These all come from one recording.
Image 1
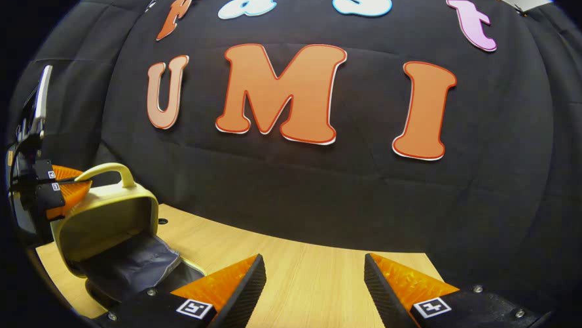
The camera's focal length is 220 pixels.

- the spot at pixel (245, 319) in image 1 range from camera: 8.8 cm
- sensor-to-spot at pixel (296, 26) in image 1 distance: 49.7 cm
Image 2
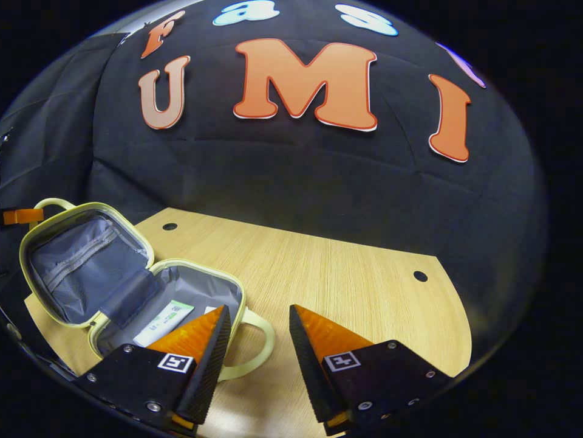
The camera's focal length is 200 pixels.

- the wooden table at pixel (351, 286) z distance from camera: 42.7 cm
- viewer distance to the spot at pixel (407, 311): 34.7 cm
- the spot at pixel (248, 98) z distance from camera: 40.7 cm
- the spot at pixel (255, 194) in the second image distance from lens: 57.2 cm
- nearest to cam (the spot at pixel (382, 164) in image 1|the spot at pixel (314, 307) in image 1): the spot at pixel (314, 307) in image 1
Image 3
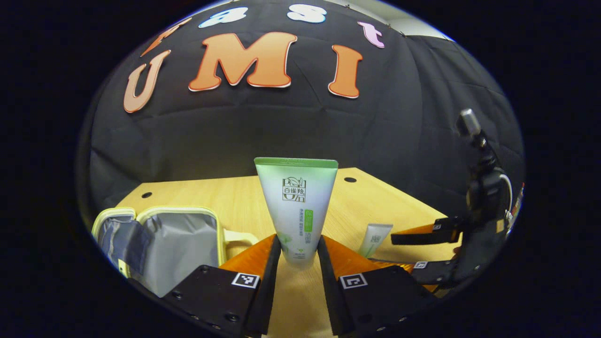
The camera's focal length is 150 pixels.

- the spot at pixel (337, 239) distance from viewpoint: 30.8 cm
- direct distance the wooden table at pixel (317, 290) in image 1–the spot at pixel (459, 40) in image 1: 88.2 cm
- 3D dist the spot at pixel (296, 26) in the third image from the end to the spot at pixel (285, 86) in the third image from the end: 22.8 cm
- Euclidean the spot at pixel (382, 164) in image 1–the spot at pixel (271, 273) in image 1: 43.6 cm
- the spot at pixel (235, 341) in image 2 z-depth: 25.5 cm
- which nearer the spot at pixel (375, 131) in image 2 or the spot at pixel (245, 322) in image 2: the spot at pixel (245, 322) in image 2
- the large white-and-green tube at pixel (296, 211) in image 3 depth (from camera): 9.2 cm
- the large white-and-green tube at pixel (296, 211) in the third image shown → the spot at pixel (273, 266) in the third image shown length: 5.1 cm
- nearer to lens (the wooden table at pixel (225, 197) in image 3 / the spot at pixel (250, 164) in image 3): the wooden table at pixel (225, 197) in image 3
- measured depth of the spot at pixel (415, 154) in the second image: 40.0 cm
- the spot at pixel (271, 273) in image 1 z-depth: 48.2 cm
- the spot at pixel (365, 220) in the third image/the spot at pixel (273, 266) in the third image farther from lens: the spot at pixel (365, 220) in the third image
